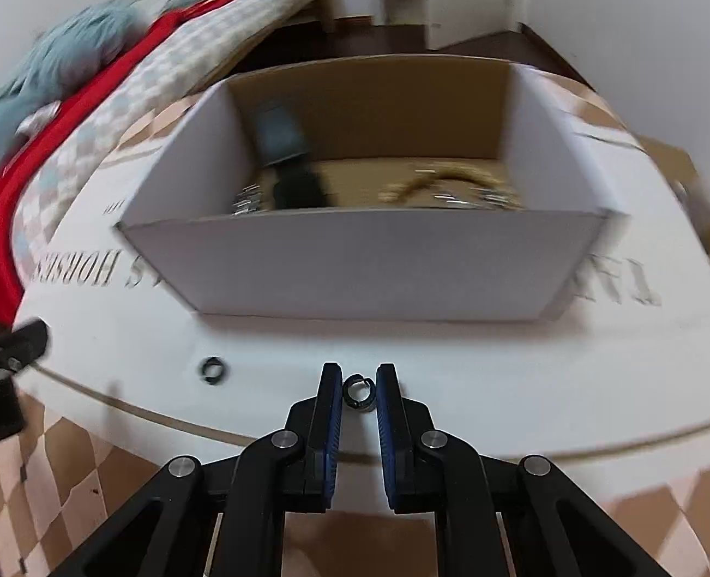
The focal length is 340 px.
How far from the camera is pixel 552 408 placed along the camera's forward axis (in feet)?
0.39

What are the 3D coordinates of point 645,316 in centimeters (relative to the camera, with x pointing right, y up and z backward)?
(15.4, -1.5, -12.8)

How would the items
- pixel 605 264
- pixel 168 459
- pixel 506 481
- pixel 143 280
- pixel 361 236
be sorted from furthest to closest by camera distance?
pixel 143 280, pixel 605 264, pixel 168 459, pixel 361 236, pixel 506 481

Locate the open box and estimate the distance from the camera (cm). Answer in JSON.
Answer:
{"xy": [361, 266], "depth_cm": 11.3}

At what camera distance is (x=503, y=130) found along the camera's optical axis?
0.18 metres

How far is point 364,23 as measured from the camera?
1662 millimetres

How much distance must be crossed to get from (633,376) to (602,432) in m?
0.03

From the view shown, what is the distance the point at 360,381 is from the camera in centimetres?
13.6

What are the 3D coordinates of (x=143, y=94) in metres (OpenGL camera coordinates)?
(-0.346, 0.316, -0.401)

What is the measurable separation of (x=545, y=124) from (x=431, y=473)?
0.492ft

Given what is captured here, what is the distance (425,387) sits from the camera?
13.1cm

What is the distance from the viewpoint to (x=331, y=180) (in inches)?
7.93

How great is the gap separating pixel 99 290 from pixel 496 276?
0.790 feet

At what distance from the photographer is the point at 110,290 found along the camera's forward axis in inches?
7.25

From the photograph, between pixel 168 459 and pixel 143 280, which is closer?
pixel 168 459

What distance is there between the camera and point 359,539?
10.2 cm

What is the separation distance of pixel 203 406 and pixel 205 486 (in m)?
0.09

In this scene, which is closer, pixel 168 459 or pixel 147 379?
pixel 168 459
